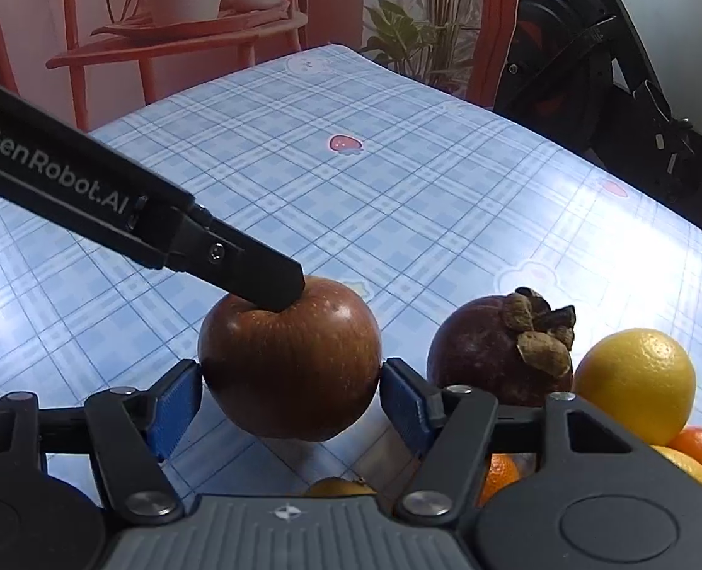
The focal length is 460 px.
From the camera, how far is the mangosteen near column 494, row 354? In cm, please. Format: JSON
Answer:
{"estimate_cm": 14.8}
Depth comparison between the apple near column 292, row 360 and the yellow citrus near column 634, row 385: which is farther? Format: JSON
Answer:
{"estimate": "yellow citrus"}
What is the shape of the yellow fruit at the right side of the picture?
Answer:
The yellow fruit is round.
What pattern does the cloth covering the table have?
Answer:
The cloth has a blue and white plaid pattern.
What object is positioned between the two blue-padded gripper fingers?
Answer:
A reddish-brown apple
